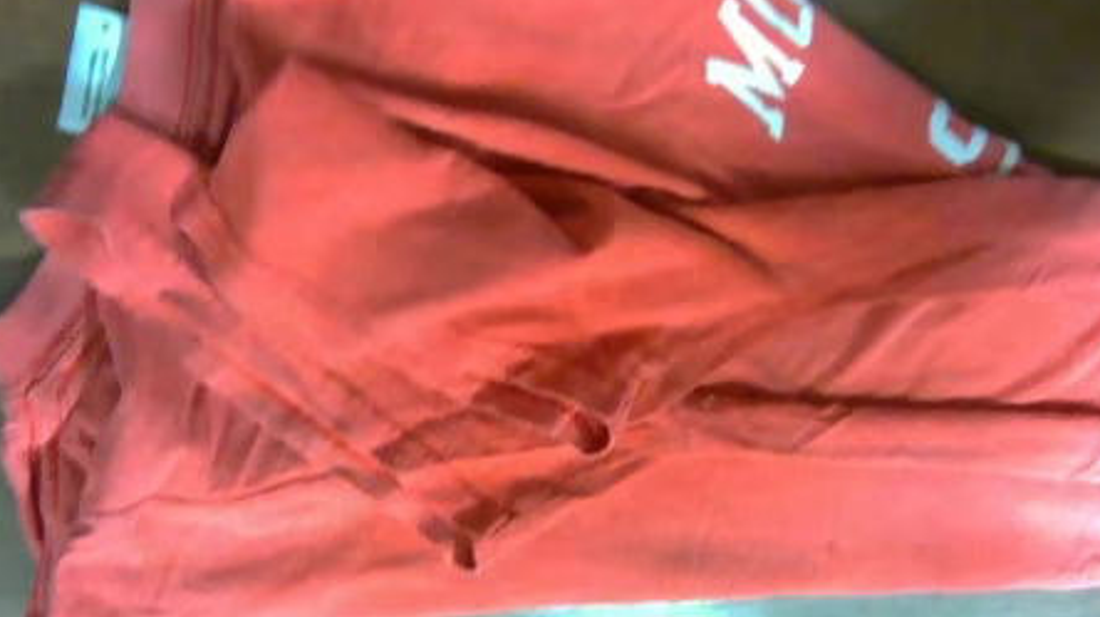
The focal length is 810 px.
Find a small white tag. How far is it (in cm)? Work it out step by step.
Pixel: (97, 55)
Endpoints: (84, 128), (106, 9)
Size in pixels = √((106 - 84)² + (128 - 9)²) = 121 px
True size ≈ 3.2 cm
Depth = focal length · true size / size in pixels = 810 · 3.2 / 121 = 21.4 cm
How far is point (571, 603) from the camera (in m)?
0.33
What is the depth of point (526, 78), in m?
0.26
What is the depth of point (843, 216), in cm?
31.1
